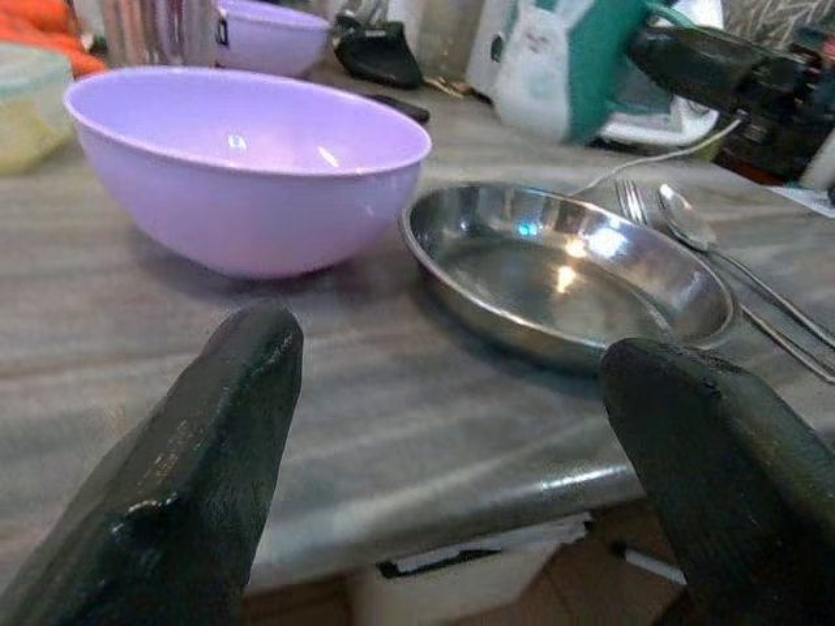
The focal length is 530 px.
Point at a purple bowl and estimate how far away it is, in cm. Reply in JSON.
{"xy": [265, 176], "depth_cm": 17.2}
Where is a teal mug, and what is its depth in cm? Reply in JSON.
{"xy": [564, 51], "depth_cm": 27.9}
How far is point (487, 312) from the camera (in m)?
0.20
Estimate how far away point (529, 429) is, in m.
0.18
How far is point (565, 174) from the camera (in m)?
0.48
